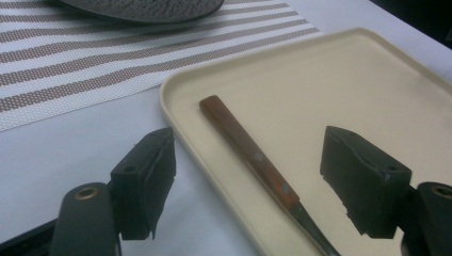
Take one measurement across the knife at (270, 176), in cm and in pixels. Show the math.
Actual size ~ 1.2 cm
Opposite edges: (264, 182), (277, 171)
Size in pixels = sqrt((277 - 264)**2 + (182 - 171)**2) = 17 px
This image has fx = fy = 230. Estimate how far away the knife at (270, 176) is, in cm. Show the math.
Depth = focal length * actual size / size in pixels = 230 * 1.2 / 17 = 16.2 cm
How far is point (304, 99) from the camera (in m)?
0.23
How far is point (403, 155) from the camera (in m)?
0.22
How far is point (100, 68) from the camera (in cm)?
18.3
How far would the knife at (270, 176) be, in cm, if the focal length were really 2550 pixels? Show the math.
Depth = focal length * actual size / size in pixels = 2550 * 1.2 / 17 = 180.0 cm
